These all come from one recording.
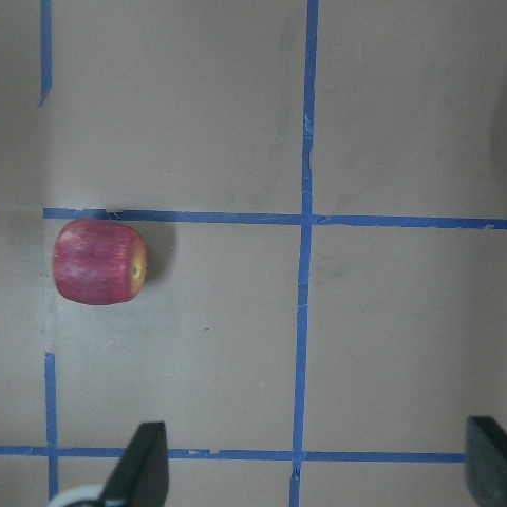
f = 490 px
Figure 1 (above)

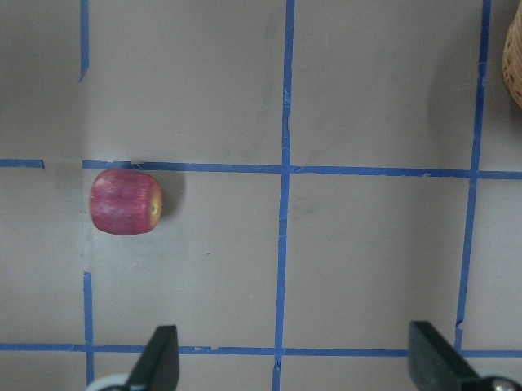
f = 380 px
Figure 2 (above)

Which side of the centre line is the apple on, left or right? Left.
